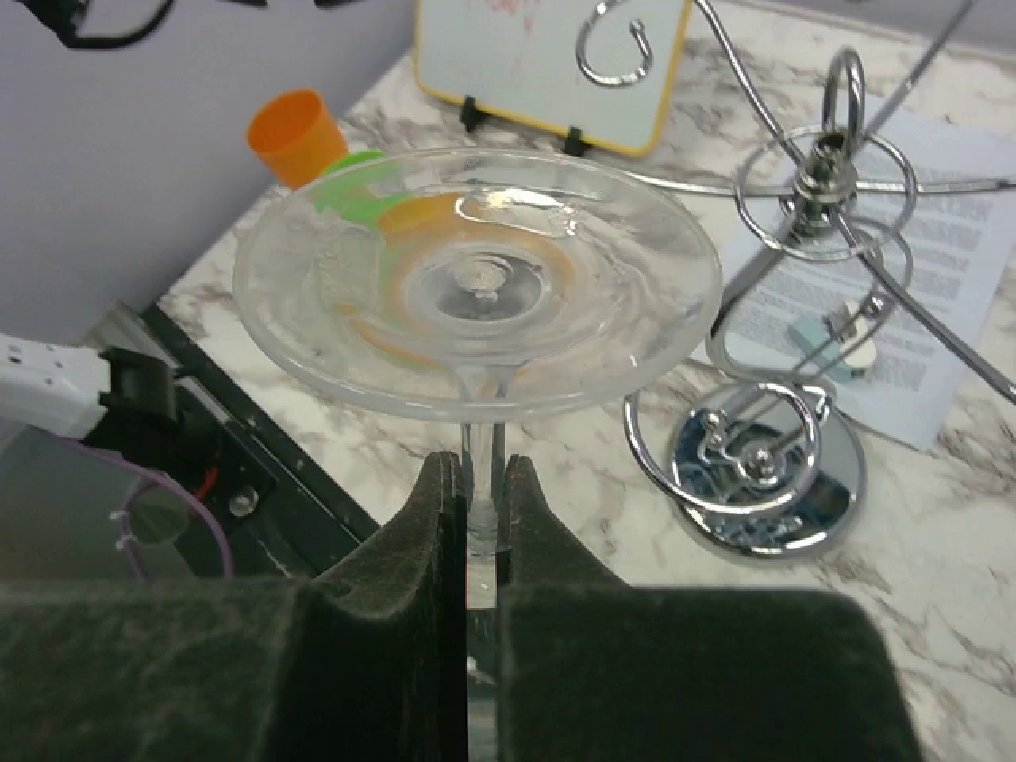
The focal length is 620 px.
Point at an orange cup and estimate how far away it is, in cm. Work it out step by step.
Pixel: (294, 135)
Opposite edges: (263, 162), (327, 113)
Apparent size = √((327 − 263)² + (162 − 113)²) = 81 px
Physical size ≈ 7.6 cm
Distance from the camera = focal length × physical size ÷ apparent size = 620 × 7.6 ÷ 81 = 58.2 cm
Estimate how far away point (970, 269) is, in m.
0.506
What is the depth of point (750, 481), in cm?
46.1
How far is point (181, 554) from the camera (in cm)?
60.0
